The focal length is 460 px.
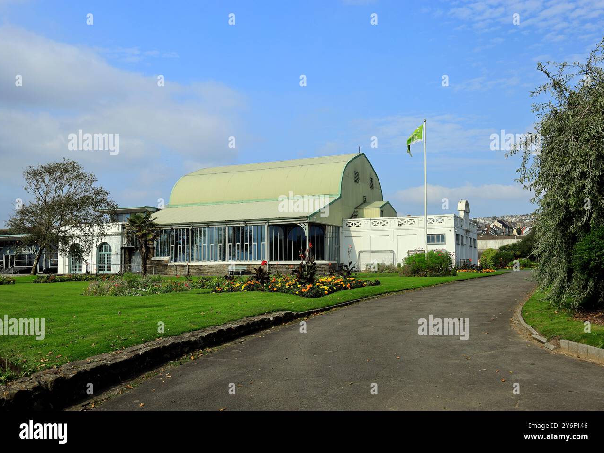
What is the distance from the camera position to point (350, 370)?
7958 millimetres

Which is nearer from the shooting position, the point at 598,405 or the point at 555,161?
the point at 598,405

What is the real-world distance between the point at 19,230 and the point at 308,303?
37.1 m

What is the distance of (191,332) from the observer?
10697mm

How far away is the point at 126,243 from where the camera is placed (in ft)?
157

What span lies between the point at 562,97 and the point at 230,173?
43.2 meters

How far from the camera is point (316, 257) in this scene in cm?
3921

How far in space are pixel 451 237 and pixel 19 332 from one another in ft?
114

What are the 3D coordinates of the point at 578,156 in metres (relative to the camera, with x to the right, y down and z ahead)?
(6.73, -1.71, 11.26)

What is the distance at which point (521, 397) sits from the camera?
20.5ft

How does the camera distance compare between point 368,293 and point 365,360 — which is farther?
point 368,293

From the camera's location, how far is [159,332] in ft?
34.0

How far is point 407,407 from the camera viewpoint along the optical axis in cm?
597

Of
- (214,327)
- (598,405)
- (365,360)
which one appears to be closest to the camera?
(598,405)

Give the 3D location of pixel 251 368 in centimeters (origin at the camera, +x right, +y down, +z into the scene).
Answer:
(-91, 256, 835)

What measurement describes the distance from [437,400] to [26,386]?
5.62m

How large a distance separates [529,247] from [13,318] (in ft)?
206

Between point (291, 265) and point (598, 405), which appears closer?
point (598, 405)

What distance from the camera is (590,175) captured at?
36.3 ft

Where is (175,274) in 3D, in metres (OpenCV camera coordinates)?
(-11.37, 4.32, 41.76)

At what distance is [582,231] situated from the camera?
11.7 meters

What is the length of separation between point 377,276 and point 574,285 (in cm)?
2146

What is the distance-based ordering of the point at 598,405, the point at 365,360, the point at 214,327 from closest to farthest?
the point at 598,405 → the point at 365,360 → the point at 214,327
